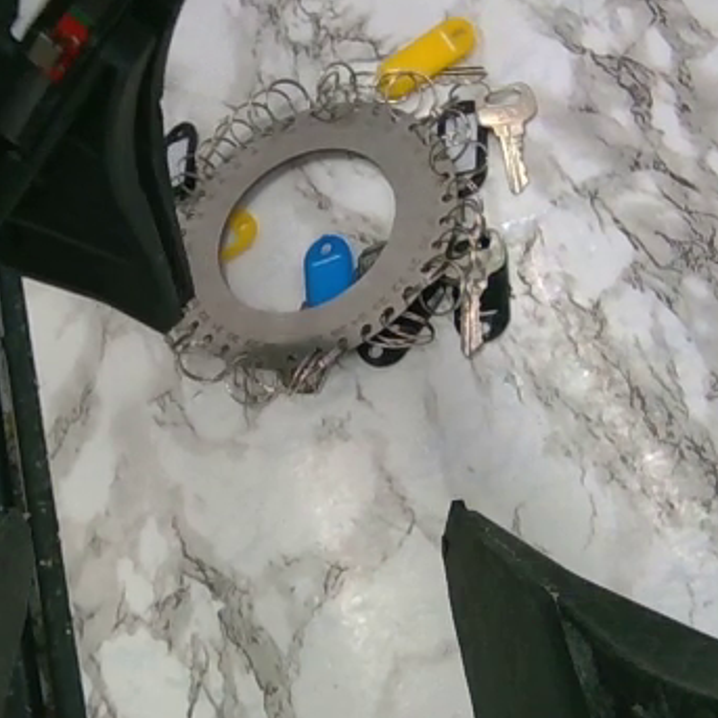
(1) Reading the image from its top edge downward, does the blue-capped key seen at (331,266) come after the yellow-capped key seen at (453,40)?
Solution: yes
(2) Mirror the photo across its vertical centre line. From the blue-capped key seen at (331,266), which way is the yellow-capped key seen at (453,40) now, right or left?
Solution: left
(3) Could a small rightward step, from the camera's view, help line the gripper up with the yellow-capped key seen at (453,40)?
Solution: yes
